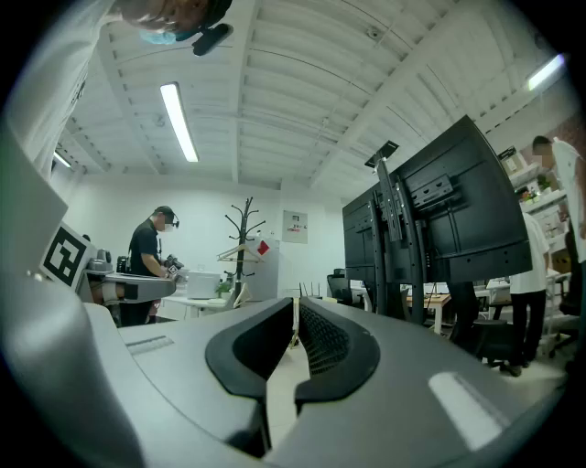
Which has more distance from the camera: the spot at 252,266 or the spot at 421,269?
the spot at 252,266
Please report the distance between the lens and the spot at 357,133.
roughly 1.49 m
Range to the spot at 390,131?
roughly 1.48 m
I'd like the distance from the camera to the spot at 405,276.
roughly 0.57 m
